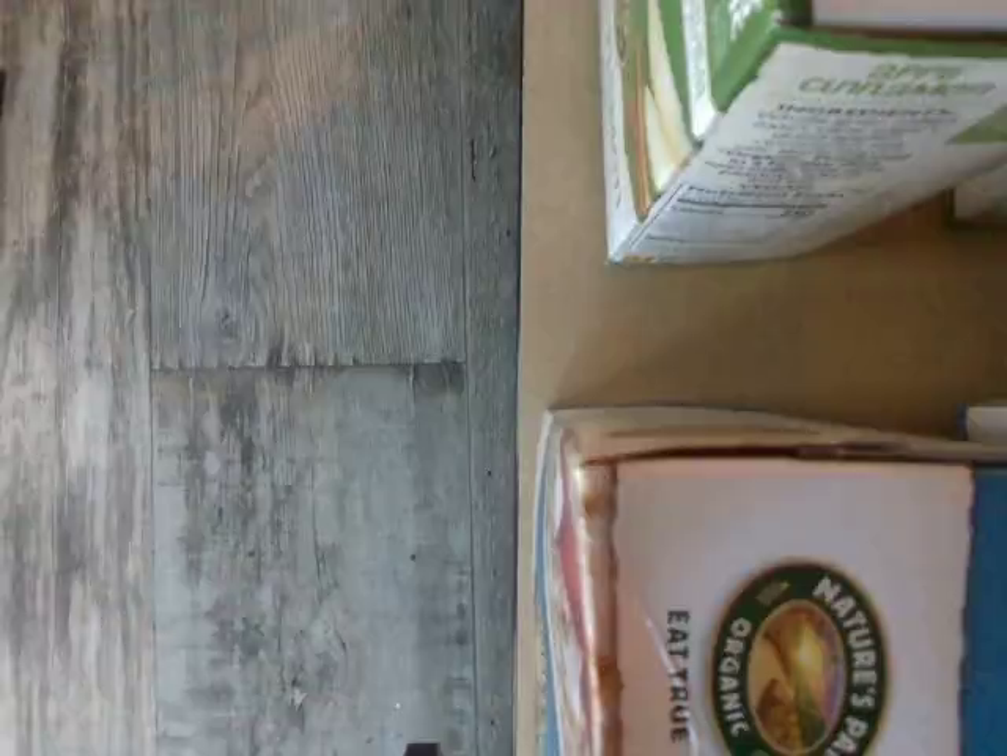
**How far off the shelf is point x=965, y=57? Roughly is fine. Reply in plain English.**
It's 20 centimeters up.

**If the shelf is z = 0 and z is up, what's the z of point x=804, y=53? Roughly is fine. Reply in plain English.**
Its height is 20 centimeters.

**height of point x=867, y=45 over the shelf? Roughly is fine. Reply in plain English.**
It's 20 centimeters up.

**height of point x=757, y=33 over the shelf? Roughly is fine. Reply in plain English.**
It's 19 centimeters up.

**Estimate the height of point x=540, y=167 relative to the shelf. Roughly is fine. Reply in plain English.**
It's 0 centimeters up.

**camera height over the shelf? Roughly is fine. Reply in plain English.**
The camera is at 31 centimeters.

